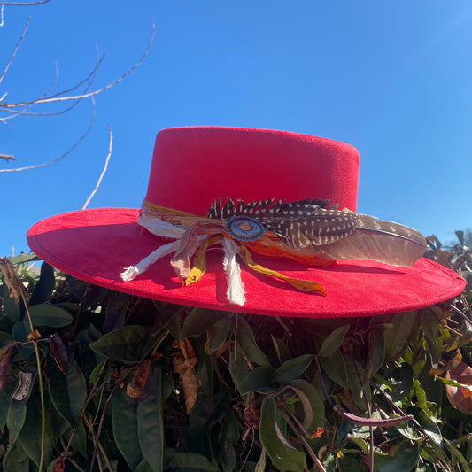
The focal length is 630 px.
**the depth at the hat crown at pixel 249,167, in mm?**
560 millimetres

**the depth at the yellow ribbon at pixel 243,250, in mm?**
522 millimetres

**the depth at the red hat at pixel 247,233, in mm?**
528 millimetres

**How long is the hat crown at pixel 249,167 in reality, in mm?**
186 millimetres

